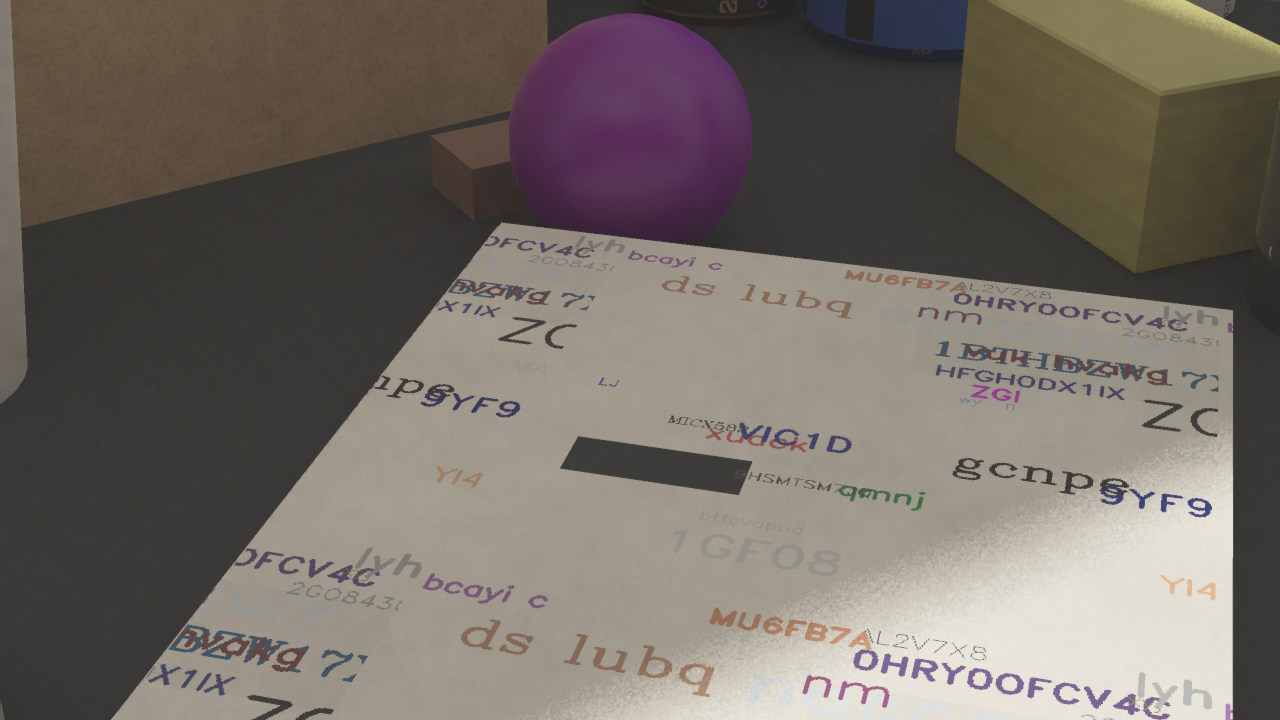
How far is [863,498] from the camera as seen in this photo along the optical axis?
1.095ft

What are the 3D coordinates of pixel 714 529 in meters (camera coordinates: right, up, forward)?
(0.012, -0.028, 0.325)

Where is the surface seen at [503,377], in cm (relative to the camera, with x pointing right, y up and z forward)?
(-2.6, -0.3, 37.0)

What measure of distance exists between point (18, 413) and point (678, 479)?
0.15 meters

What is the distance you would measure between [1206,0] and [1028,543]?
32.2 centimetres

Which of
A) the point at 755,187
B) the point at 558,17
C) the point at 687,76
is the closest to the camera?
the point at 687,76

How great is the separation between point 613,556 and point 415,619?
0.04m

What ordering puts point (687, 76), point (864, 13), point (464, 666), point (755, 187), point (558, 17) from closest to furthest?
point (464, 666)
point (687, 76)
point (755, 187)
point (864, 13)
point (558, 17)

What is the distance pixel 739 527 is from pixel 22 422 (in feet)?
0.52

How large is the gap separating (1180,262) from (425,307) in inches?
6.98

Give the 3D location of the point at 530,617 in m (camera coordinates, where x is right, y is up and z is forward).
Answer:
(-0.017, -0.040, 0.304)

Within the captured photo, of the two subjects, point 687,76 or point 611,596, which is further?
point 687,76

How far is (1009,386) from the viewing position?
0.37m

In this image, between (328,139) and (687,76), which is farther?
(328,139)

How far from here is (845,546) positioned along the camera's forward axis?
1.053 feet

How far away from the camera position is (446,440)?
13.77 inches

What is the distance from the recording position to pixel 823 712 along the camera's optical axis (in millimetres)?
284

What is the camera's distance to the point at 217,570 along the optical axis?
1.146 ft

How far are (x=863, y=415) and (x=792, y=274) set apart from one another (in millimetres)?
59

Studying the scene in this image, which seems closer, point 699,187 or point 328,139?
point 699,187

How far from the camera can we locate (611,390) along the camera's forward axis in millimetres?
366

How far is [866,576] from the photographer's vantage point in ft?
1.03

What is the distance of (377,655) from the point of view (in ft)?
0.97
